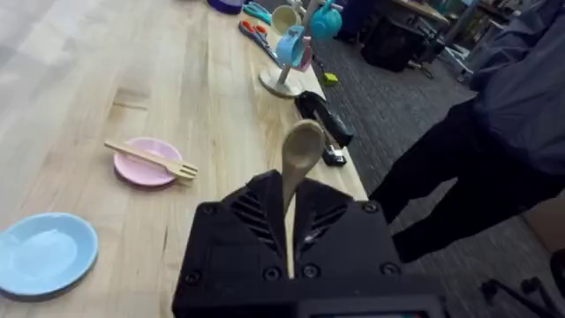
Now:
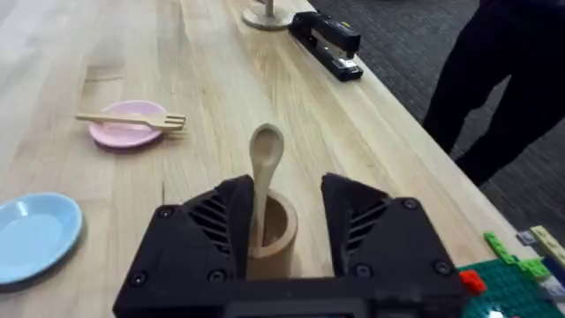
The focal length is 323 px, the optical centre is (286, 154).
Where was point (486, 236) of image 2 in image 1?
out of view
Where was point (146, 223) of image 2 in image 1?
[148, 263]
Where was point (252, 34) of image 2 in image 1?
[264, 95]
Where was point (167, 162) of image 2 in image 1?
[173, 208]
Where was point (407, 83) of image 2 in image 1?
[373, 149]
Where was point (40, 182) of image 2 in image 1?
[61, 199]
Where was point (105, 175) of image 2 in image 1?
[119, 206]
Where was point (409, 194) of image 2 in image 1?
hidden
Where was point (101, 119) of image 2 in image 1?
[126, 152]
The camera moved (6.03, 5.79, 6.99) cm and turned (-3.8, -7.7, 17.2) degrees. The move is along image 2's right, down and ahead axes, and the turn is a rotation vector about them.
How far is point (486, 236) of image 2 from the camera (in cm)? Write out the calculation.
Match in image 1: out of view, so can't triangulate
Depth by eye ≈ 29.5 cm
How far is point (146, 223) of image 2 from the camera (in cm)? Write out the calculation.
Match in image 1: (148, 263)
Lens distortion: small
Corrected for the turn = (148, 263) rotated by (3.8, 7.7, -17.2) degrees = (231, 263)
Shift in x = 231 - 146 = 85 px
Pixels from centre = 231 - 286 = -55 px
Depth = (focal length × move right - pixels from centre × move ahead) / shift = (323 × 6.03 - (-55) × 6.99) / 85 = (1947.69 - (-384.45)) / 85 = 2332.14 / 85 = 27.4 cm
